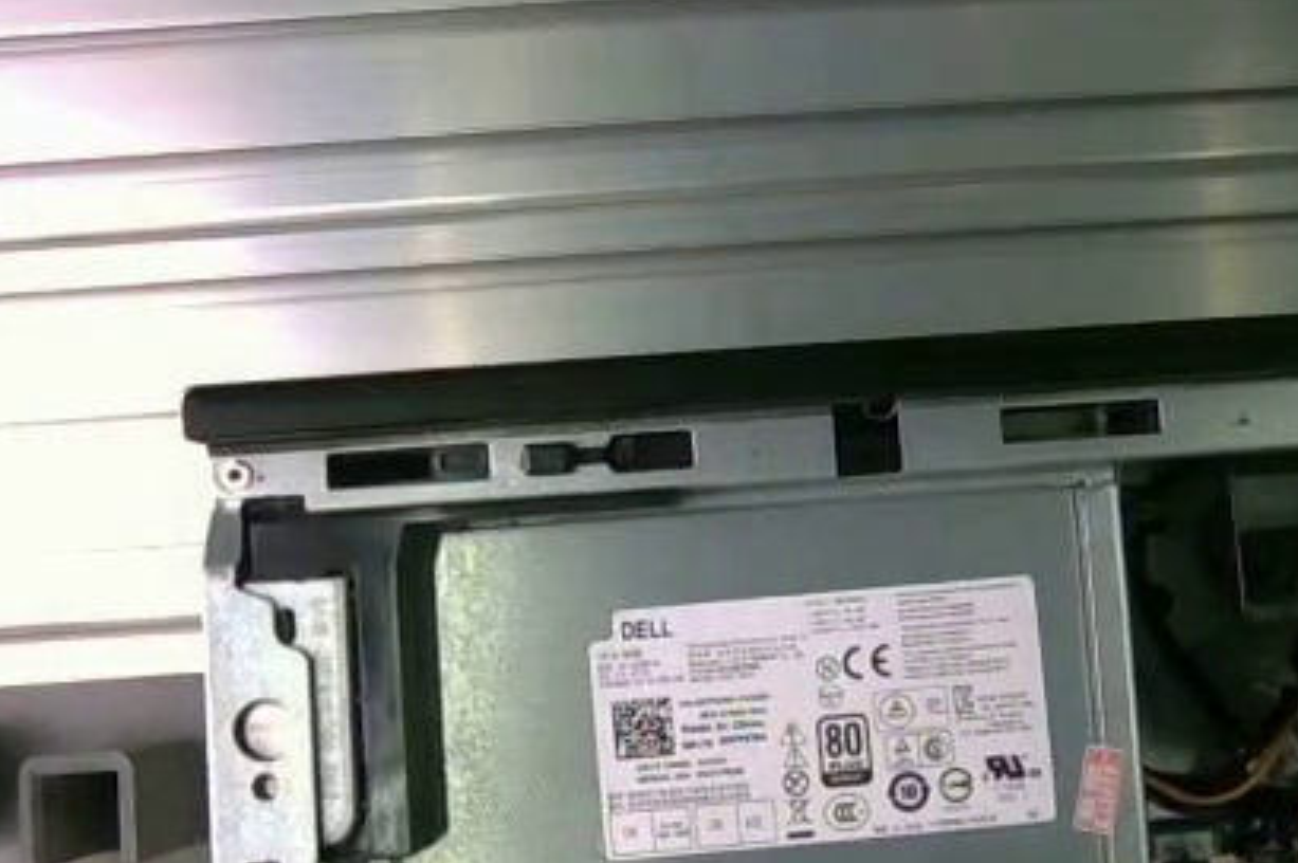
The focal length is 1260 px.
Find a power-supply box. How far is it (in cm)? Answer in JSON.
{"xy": [779, 718], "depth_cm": 21.5}
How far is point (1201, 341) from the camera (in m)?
0.210
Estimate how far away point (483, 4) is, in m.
0.384
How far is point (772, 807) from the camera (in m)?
0.214
